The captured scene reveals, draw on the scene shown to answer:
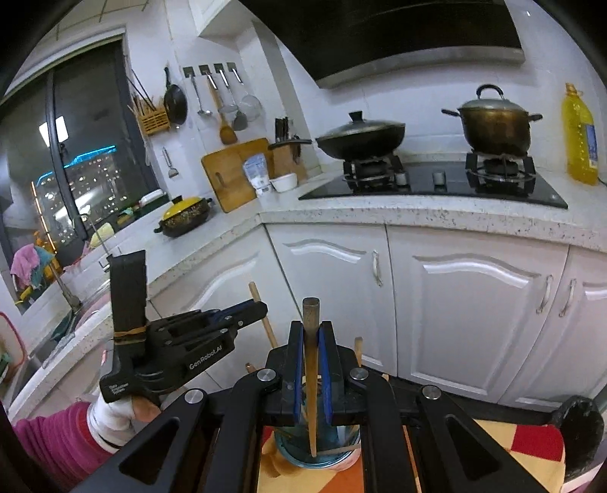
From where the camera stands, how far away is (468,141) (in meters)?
0.471

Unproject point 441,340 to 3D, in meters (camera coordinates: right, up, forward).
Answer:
(0.399, -0.210, 0.580)

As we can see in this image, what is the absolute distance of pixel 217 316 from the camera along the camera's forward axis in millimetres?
222

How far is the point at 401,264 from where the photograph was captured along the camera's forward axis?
54.3 centimetres

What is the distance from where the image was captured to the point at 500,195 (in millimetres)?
351

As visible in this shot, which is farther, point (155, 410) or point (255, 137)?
point (255, 137)

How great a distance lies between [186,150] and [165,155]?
0.116 m

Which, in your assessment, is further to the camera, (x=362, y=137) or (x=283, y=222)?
(x=283, y=222)

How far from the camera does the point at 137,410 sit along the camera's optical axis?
0.378ft

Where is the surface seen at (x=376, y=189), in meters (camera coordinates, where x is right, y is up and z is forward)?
(0.184, 0.207, 0.564)

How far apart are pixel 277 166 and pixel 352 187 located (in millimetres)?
534

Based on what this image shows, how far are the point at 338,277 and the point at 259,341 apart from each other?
0.414 m

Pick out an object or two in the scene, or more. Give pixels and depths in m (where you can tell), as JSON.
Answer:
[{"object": "round blue-green glass utensil holder", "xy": [321, 446]}, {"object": "thicker brown wooden utensil handle", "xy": [311, 334], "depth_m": 0.117}, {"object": "white glove", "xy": [114, 417]}, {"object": "pink sleeve", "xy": [53, 444]}]

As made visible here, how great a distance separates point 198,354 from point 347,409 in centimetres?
12.3

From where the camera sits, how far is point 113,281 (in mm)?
113

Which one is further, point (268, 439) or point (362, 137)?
point (362, 137)

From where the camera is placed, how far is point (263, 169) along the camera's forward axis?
3.179 ft

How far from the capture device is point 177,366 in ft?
0.435
